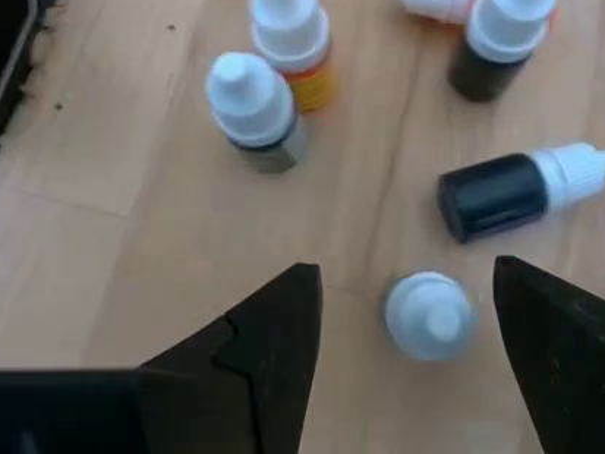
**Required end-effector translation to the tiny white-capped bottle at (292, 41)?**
Left 2.6 cm, then up 5.0 cm, then forward 1.4 cm

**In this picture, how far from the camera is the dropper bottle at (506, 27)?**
10.5 cm

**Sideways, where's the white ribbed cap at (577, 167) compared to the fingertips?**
Right 4.3 cm

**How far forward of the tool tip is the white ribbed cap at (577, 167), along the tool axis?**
1.9 cm

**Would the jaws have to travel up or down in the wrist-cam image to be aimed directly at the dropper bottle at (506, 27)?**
Up

